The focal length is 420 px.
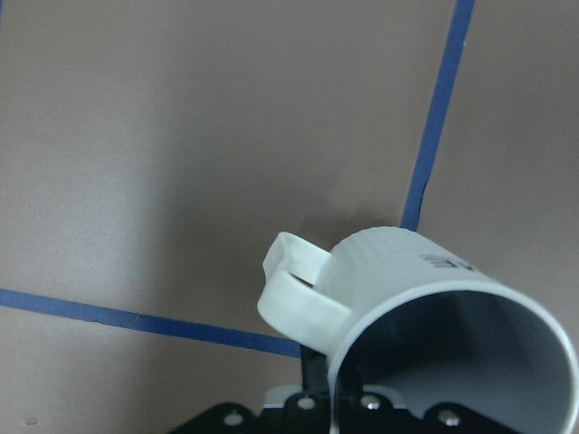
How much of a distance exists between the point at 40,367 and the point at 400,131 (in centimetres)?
24.4

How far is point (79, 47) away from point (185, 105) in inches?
2.44

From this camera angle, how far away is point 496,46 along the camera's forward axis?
8.88 inches

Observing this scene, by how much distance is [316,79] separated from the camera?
22.4 centimetres

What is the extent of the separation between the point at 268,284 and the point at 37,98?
164 mm

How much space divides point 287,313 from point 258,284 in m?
0.085

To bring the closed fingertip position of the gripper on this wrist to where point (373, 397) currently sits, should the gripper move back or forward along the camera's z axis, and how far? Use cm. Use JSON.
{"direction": "back", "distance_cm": 4.6}

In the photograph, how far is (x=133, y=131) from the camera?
225 millimetres

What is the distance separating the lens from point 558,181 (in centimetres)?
23.6

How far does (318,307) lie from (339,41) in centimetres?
14.6

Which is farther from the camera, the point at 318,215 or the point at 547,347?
the point at 318,215

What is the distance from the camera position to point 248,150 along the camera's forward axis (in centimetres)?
22.8

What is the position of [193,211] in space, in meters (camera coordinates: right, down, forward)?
(-0.054, -0.004, 0.231)

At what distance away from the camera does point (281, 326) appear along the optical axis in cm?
15.5

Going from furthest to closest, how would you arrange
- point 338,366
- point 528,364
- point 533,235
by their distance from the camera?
1. point 533,235
2. point 528,364
3. point 338,366

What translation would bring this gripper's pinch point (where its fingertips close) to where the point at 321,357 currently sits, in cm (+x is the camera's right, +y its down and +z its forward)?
(-0.2, -1.0, -1.6)

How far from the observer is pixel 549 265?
0.243 meters

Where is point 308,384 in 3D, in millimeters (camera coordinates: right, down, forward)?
(5, 50, 126)

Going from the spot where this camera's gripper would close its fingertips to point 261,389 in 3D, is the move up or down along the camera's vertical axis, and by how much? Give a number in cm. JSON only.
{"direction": "down", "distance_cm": 4.3}

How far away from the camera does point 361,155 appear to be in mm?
230

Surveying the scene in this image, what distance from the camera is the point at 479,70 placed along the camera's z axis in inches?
8.93

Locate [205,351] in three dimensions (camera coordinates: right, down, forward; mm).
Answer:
(-50, 76, 242)

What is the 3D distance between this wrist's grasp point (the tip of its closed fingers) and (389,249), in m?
0.066

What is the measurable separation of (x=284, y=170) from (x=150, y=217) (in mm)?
78

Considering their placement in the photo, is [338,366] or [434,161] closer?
[338,366]

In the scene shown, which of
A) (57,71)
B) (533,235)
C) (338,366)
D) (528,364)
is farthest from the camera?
(533,235)

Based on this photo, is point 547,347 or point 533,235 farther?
point 533,235
